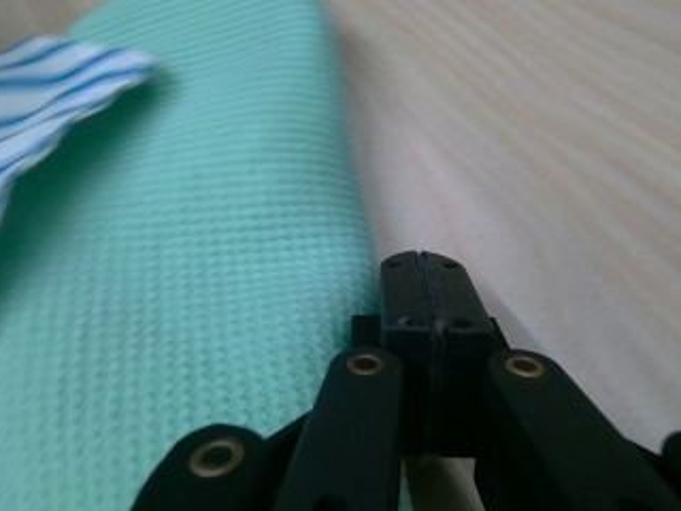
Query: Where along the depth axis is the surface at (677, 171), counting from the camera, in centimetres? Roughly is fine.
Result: 12 centimetres.
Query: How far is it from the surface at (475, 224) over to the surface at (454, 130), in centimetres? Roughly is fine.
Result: 3 centimetres.
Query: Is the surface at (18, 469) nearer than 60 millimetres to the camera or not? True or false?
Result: False.
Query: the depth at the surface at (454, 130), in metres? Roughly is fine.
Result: 0.14 metres.
